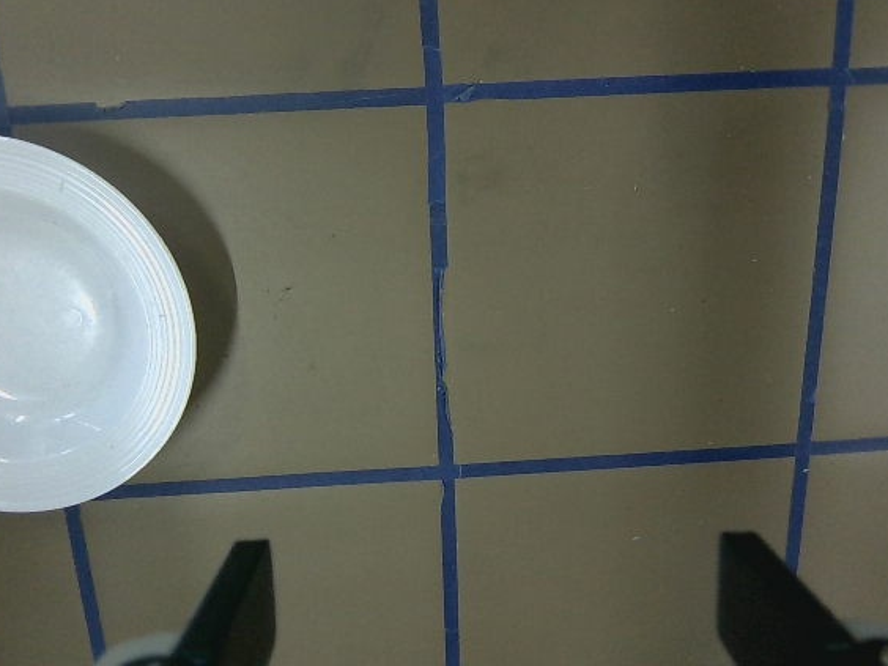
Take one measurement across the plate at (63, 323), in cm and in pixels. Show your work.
True size ≈ 20.7 cm
Opposite edges: (62, 156), (62, 506)
Size in pixels = 506 - 156 = 350 px
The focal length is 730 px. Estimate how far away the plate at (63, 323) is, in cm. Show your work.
Distance from the camera = focal length × true size / size in pixels = 730 × 20.7 / 350 = 43.2 cm
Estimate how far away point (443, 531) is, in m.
0.492
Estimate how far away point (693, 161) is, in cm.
43.6
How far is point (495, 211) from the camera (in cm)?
43.9
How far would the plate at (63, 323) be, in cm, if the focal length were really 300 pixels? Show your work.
Distance from the camera = focal length × true size / size in pixels = 300 × 20.7 / 350 = 17.7 cm
